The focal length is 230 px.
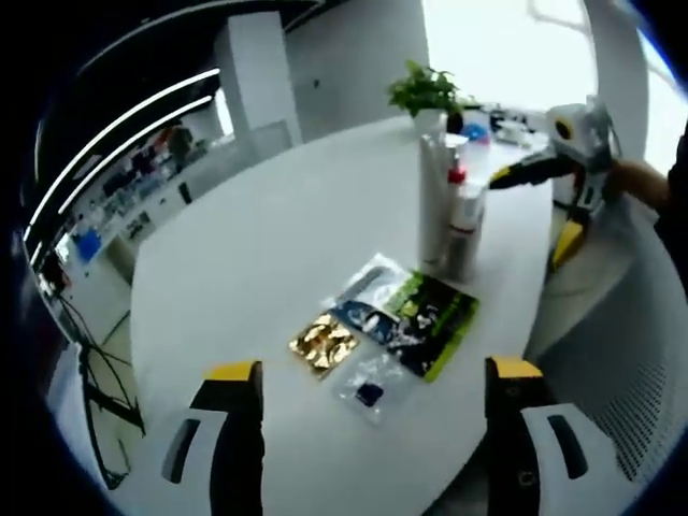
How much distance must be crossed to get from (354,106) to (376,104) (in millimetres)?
307

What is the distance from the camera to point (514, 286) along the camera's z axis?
0.257 metres

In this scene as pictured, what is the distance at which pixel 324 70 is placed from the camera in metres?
2.051

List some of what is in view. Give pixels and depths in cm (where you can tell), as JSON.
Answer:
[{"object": "potted plant", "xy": [430, 91], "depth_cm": 75.1}, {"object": "white mesh chair", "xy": [634, 366]}]

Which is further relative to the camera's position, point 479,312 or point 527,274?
point 527,274

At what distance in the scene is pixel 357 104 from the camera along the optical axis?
2.288 metres

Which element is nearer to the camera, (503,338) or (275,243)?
(503,338)

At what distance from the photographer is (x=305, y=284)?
1.038 ft

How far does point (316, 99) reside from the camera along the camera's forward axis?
2404 millimetres

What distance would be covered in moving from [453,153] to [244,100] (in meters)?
2.594

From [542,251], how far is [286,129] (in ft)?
6.639

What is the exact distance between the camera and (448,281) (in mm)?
283

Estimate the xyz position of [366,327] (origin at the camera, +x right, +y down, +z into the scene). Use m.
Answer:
(0.001, 0.070, 0.249)

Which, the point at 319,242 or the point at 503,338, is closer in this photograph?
the point at 503,338

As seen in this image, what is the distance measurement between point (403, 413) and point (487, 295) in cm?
17.4

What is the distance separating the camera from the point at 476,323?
0.232 m

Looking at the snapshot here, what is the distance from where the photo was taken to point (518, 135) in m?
0.812

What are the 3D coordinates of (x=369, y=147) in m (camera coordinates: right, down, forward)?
(0.017, -0.464, 0.824)
